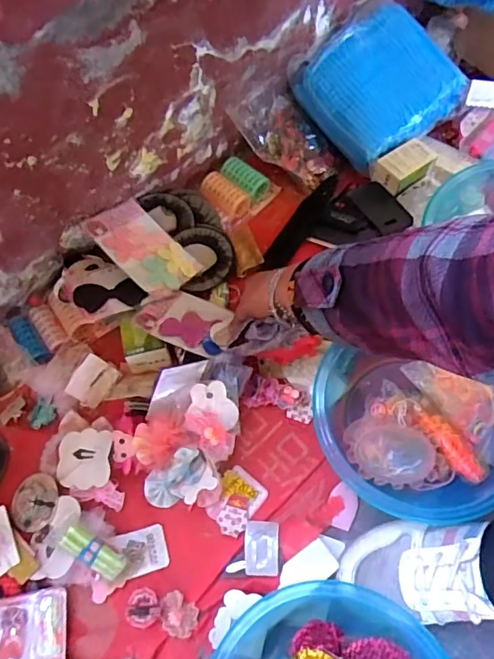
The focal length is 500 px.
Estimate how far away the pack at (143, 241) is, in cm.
65.9
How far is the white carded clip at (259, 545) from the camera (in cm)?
53.2
